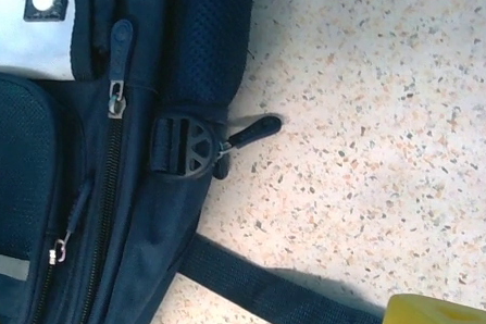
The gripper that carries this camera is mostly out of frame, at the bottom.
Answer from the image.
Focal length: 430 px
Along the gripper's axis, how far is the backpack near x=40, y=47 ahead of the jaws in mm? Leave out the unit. 159
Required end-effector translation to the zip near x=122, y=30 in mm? left 32, up 36 and forward 145
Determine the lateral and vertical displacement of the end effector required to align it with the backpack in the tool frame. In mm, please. left 78 and up 25
